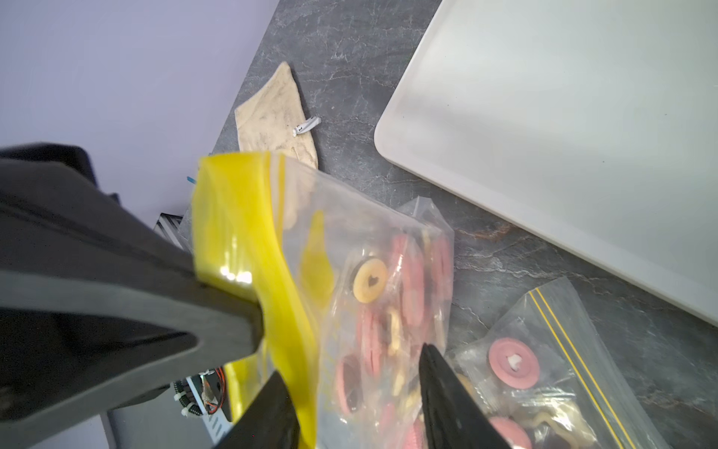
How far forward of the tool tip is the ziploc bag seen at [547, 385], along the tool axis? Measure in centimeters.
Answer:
4.6 centimeters
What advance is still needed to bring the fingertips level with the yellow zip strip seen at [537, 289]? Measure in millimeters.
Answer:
94 millimeters
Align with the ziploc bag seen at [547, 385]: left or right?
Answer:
right
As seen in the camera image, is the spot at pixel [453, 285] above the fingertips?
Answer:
yes
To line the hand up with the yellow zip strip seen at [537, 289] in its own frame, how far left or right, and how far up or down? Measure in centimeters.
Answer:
13.9 centimeters to the right, 4.8 centimeters down
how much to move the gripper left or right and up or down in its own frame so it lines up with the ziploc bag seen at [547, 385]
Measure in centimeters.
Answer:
12.9 centimeters to the right, 8.8 centimeters down
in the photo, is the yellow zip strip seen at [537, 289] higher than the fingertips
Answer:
yes
